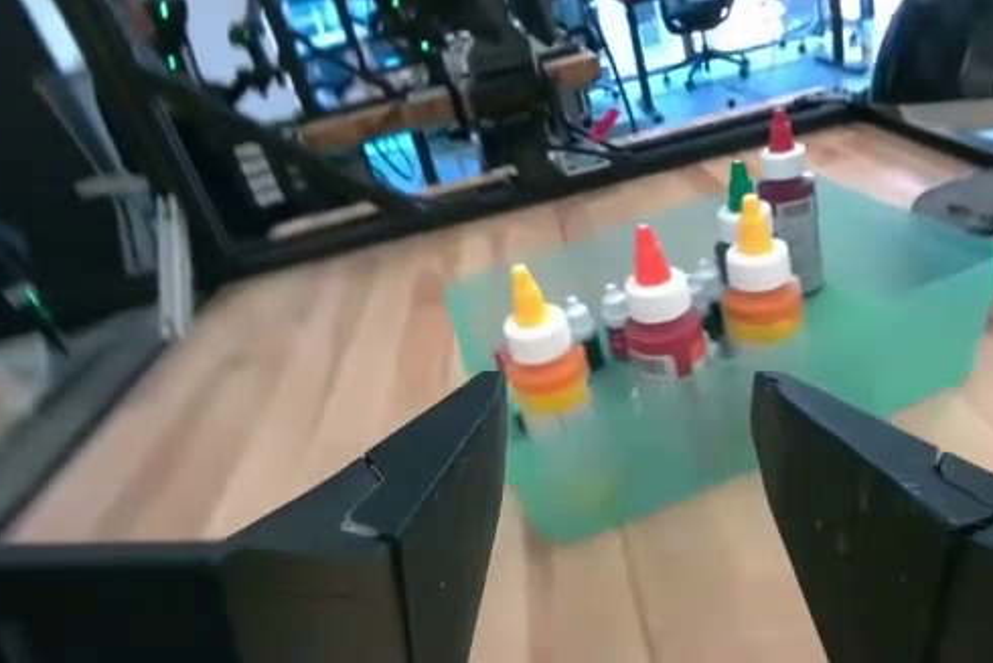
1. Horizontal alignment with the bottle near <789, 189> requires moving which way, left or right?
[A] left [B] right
B
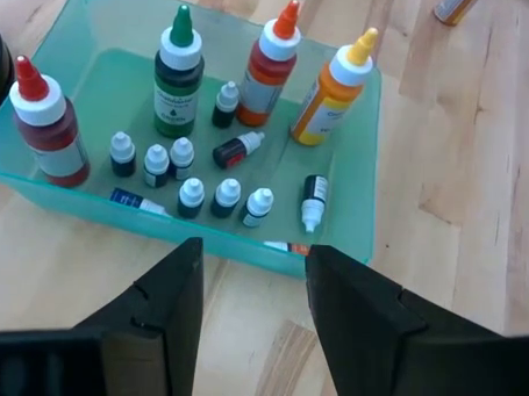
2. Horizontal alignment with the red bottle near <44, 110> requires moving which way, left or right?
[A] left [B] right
A
